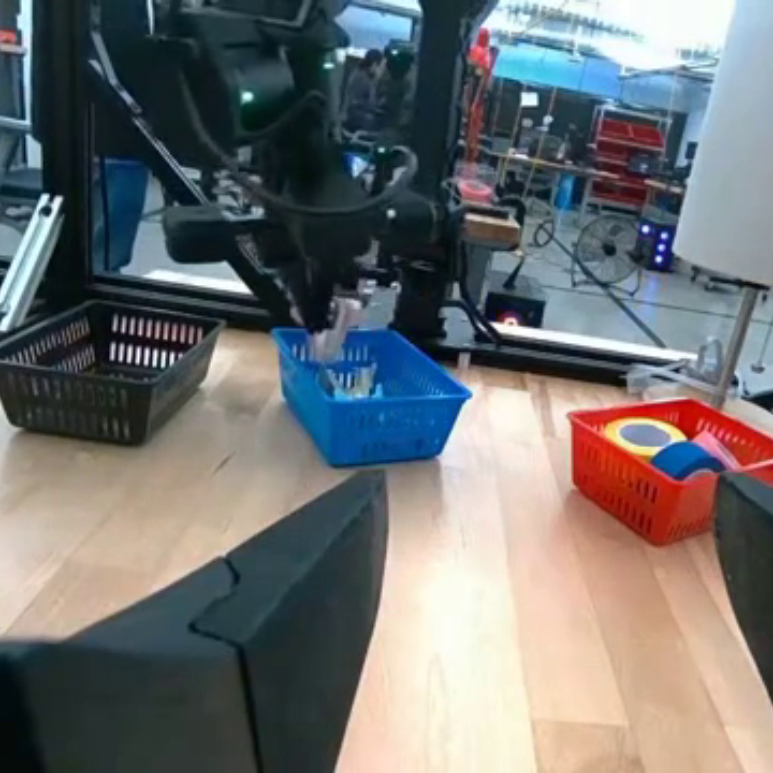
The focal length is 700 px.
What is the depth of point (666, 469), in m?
0.461
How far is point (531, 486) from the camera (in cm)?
51.3
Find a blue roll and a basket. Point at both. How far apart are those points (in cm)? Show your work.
Blue roll: at (683, 460), depth ≈ 46.2 cm
Basket: at (660, 505), depth ≈ 45.5 cm
Offset in the image plane ≈ 3.3 cm
Depth offset = 46.2 − 45.5 = 0.7 cm
Straight-line distance = √(offset in the image plane² + depth offset²) = √(3.3² + 0.7²) = 3.4 cm
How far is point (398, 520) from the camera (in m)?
0.438
